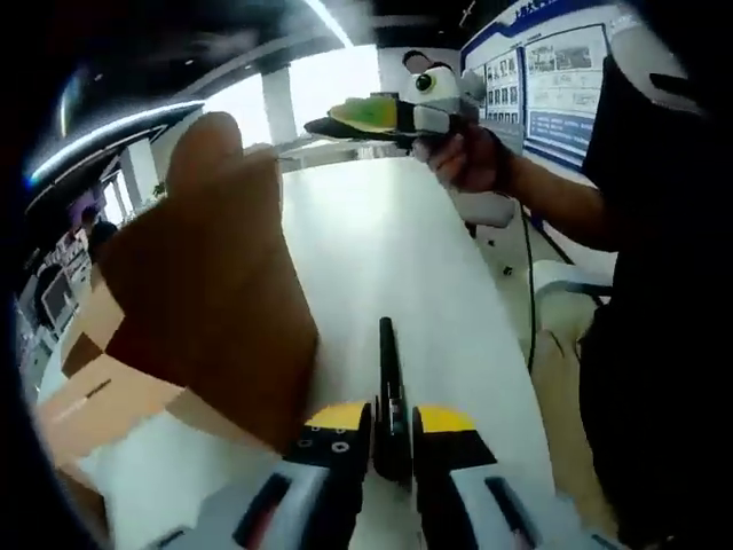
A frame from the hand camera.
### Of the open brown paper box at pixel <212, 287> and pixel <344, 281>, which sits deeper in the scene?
pixel <344, 281>

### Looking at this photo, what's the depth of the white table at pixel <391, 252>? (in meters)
0.253

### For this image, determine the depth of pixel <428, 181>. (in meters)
0.459

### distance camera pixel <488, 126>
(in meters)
1.209

